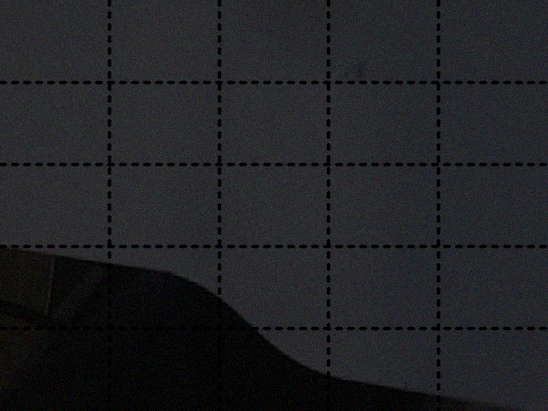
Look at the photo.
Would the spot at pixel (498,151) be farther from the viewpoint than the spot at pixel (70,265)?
No

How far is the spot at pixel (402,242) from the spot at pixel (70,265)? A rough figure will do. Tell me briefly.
86 cm or so.

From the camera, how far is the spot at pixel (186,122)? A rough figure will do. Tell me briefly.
I'd estimate 31 cm.

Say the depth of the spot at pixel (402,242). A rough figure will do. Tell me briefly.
Somewhere near 29 cm.

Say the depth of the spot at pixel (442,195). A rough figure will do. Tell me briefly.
It's 29 cm away.

